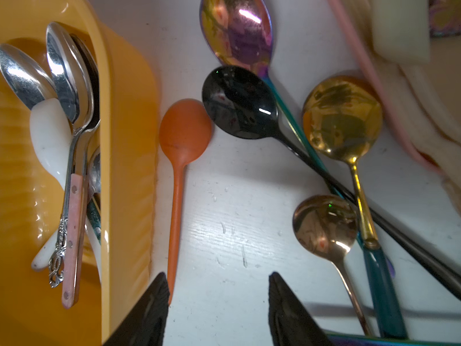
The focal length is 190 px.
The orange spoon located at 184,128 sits 3.7 in from the gripper's fingertips.
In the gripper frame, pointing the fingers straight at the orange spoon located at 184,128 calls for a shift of 0.9 in to the left and 2.0 in up.
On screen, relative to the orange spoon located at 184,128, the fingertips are lower.
